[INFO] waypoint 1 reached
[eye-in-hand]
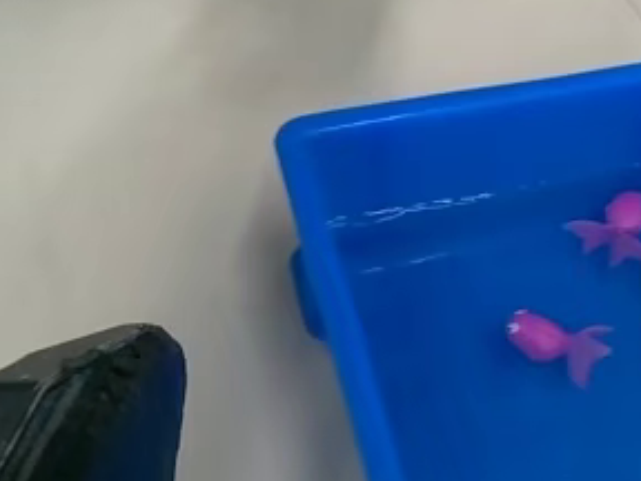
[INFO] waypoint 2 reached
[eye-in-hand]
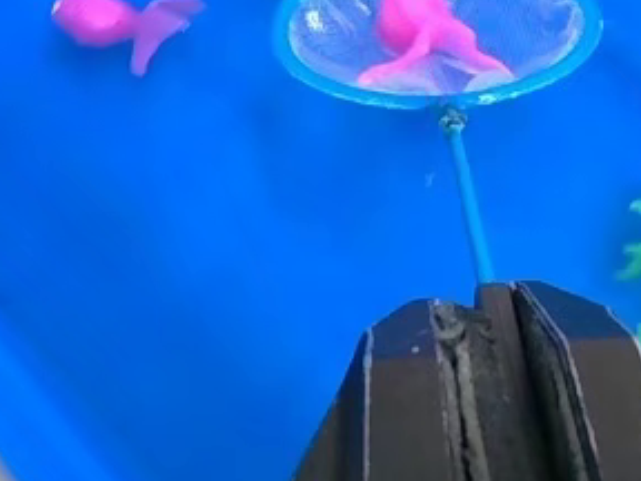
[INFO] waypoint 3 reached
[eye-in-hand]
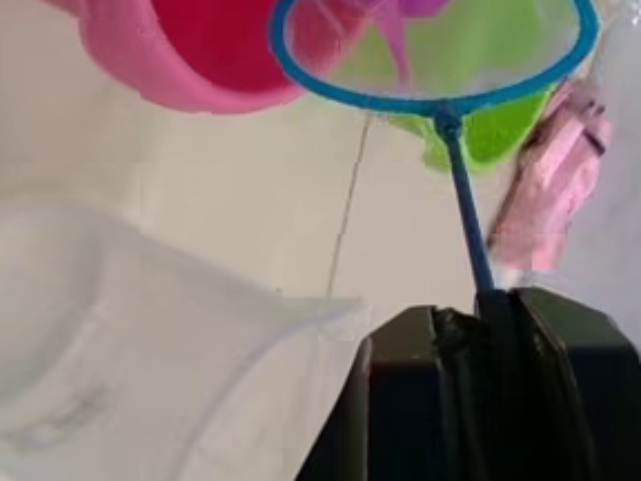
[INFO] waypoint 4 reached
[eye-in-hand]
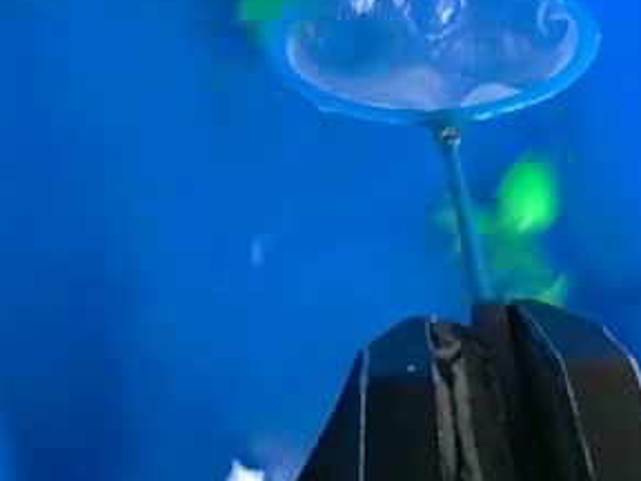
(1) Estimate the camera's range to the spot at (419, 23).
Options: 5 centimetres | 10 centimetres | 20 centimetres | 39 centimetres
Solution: 20 centimetres
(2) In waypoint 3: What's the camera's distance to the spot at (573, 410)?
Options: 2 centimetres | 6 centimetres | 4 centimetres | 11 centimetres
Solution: 6 centimetres
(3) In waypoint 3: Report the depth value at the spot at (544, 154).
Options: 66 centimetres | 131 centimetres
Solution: 66 centimetres
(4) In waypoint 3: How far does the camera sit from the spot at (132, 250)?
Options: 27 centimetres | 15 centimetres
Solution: 27 centimetres
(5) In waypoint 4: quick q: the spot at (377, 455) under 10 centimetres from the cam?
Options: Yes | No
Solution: Yes
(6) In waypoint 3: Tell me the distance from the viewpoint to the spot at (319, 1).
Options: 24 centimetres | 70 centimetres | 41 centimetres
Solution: 24 centimetres
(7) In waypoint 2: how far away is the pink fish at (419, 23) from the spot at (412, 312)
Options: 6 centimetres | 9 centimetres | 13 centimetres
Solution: 13 centimetres
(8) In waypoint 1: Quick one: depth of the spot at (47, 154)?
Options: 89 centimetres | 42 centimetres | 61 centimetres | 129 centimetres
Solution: 42 centimetres
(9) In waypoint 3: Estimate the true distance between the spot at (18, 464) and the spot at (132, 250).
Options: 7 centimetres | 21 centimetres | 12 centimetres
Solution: 7 centimetres
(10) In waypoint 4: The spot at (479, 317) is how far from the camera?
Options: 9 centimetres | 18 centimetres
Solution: 9 centimetres
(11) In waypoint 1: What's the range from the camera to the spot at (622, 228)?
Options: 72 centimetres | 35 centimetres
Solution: 35 centimetres
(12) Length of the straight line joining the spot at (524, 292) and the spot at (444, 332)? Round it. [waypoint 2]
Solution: 1 centimetre
